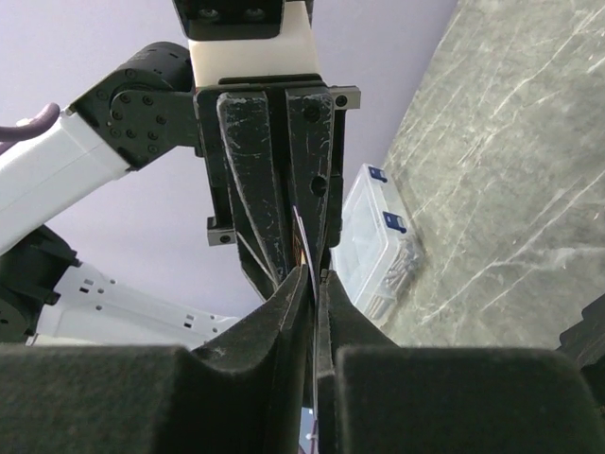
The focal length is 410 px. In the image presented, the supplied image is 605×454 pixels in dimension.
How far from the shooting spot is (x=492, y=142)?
0.355 m

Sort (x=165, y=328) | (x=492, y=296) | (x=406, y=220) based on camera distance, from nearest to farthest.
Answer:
(x=492, y=296), (x=165, y=328), (x=406, y=220)

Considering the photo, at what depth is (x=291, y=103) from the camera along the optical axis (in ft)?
0.586

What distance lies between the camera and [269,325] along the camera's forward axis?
9.1 centimetres

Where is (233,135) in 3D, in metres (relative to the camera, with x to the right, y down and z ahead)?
(-0.030, -0.040, 0.182)

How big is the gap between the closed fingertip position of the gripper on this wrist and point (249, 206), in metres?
0.056

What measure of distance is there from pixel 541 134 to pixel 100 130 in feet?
1.033

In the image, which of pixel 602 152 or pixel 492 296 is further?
pixel 492 296

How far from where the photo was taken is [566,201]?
254 mm

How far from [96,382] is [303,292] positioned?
0.286ft

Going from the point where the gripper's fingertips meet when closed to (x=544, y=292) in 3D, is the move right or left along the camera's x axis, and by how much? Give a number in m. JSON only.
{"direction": "right", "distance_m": 0.150}

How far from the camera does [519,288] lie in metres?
0.274

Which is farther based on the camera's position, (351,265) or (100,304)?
(351,265)

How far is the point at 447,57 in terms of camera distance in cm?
49.8

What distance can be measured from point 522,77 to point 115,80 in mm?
316

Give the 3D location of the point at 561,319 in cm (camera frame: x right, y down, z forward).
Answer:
(15.5, 5.5, 23.4)

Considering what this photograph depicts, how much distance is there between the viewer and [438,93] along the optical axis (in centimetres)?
49.8

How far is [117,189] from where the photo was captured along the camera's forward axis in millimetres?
696

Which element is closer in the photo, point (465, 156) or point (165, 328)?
point (465, 156)

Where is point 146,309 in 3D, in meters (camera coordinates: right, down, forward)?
(-0.158, 0.084, 0.430)

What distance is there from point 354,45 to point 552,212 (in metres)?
0.405

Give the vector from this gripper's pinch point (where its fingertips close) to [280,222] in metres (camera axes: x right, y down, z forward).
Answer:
(-0.015, -0.020, 0.039)

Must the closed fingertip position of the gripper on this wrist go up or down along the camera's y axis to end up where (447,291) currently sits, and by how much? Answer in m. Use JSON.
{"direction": "down", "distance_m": 0.040}

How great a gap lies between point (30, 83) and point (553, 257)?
685mm

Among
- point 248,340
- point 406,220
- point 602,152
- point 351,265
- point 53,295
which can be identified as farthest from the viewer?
point 351,265

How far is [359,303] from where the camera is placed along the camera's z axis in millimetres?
450

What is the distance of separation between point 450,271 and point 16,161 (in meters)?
0.353
